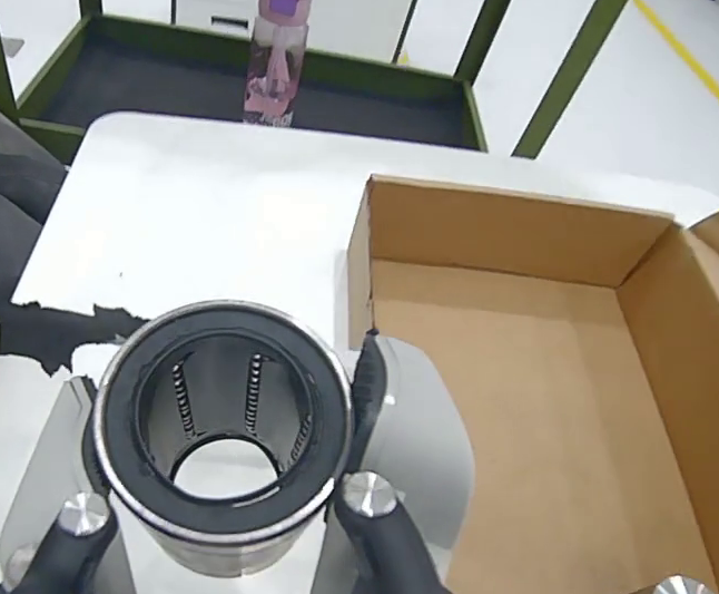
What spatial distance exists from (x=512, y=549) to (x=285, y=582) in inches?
4.94

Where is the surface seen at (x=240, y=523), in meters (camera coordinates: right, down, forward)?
(-0.021, 0.041, 0.091)

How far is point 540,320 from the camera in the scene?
41.0cm

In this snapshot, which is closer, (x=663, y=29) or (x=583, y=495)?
(x=583, y=495)

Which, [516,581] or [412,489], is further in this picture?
[516,581]

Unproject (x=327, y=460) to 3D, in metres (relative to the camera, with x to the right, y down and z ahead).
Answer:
(-0.006, 0.031, 0.100)

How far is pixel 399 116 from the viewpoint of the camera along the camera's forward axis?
94.9 centimetres

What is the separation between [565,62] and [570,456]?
1.452ft

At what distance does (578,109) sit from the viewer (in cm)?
210.3

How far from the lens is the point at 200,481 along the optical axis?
274 mm

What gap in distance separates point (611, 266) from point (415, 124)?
58.0 cm

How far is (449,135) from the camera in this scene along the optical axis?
93.5cm

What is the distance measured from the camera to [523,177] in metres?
0.530

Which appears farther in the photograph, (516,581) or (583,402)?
(583,402)

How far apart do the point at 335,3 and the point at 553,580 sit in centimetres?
183.1

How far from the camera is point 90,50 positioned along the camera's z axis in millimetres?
892

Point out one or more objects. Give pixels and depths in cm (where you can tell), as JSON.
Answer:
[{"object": "black-rimmed metal linear bearing", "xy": [223, 435]}, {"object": "pink bottle", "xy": [278, 44], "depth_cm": 74.9}]

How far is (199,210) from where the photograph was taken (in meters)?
0.422
